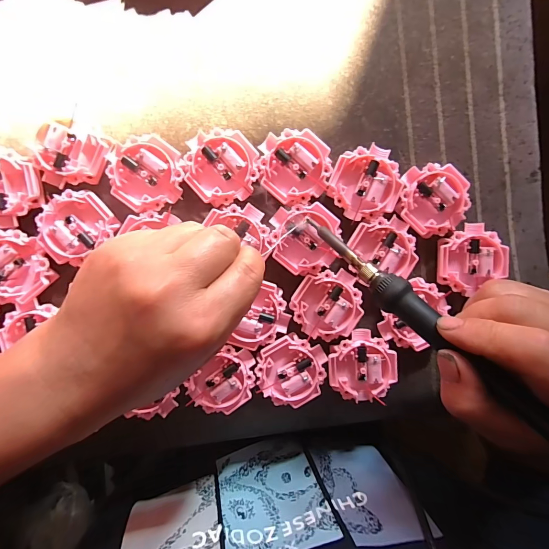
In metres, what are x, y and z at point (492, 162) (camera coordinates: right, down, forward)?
(0.173, -0.089, 0.256)

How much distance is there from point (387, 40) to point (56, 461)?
1.097 metres

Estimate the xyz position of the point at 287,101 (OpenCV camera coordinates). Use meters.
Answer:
(0.010, -0.131, 0.251)

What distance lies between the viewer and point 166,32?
0.246 m

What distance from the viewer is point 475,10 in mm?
244

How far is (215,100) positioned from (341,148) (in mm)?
102

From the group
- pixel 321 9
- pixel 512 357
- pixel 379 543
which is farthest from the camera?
pixel 321 9

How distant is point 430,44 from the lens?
24.8 cm

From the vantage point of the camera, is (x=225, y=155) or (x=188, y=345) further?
(x=225, y=155)

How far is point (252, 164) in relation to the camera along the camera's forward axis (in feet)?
0.797

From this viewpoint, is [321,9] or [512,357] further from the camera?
[321,9]

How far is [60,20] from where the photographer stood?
0.246 m

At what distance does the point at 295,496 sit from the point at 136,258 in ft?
0.751

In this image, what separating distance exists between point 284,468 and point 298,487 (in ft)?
0.083

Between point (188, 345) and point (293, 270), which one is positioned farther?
point (293, 270)

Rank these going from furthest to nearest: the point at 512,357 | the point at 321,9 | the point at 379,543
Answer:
1. the point at 321,9
2. the point at 379,543
3. the point at 512,357

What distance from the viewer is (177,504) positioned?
26.8 centimetres

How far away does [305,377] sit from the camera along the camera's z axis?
258mm

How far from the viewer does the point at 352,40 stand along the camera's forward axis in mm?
246

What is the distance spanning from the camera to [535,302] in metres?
0.164

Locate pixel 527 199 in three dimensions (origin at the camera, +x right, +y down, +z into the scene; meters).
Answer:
(0.204, -0.060, 0.261)

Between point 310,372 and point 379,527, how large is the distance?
0.108 meters

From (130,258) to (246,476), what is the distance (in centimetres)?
23.8
